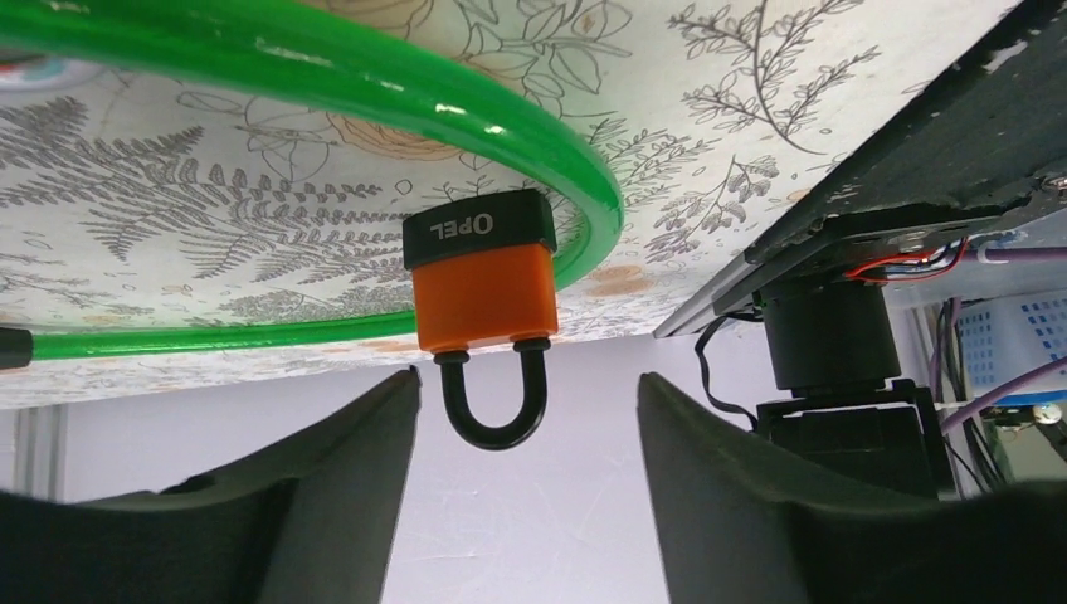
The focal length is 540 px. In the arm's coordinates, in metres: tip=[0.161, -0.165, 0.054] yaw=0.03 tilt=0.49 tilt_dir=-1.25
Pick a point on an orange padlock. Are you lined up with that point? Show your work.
Orange padlock: pixel (480, 239)
Where the gripper would land: (518, 308)
Gap right in the picture ~ -0.008 m
Gap up in the picture ~ 0.003 m
Picture right, in the arm's axes = (cos(yaw), sin(yaw)) = (cos(0.03), sin(0.03)) = (1.000, 0.030)
Picture up, in the arm's axes = (-sin(yaw), cos(yaw)) = (-0.030, 1.000)
Move = gap right * picture right + gap up * picture up = -0.008 * (1.000, 0.030) + 0.003 * (-0.030, 1.000) = (-0.008, 0.003) m
Goal = tip + move = (0.161, -0.165) + (-0.008, 0.003) = (0.153, -0.162) m
Distance to move = sqrt((-0.008)**2 + 0.003**2) = 0.009 m
Lined up (within 0.02 m)? 0.009 < 0.02, so yes
